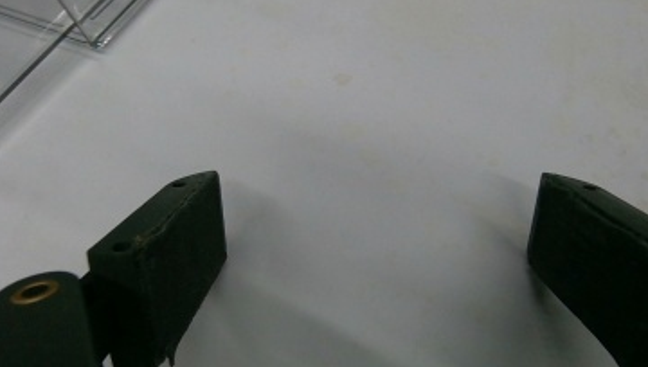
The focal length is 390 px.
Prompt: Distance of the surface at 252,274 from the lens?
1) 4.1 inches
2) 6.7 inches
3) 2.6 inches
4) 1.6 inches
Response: 1)

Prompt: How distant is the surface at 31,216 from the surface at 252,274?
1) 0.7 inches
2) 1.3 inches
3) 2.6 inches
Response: 3)

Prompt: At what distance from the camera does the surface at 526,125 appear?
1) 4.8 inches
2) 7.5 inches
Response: 1)

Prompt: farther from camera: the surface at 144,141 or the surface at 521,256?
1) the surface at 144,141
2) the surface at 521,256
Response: 1)

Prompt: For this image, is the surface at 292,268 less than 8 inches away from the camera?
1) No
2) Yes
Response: 2)

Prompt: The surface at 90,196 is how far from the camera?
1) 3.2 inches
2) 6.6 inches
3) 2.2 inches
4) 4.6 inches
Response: 4)

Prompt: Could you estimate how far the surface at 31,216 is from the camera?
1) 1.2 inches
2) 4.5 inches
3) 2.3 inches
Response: 2)

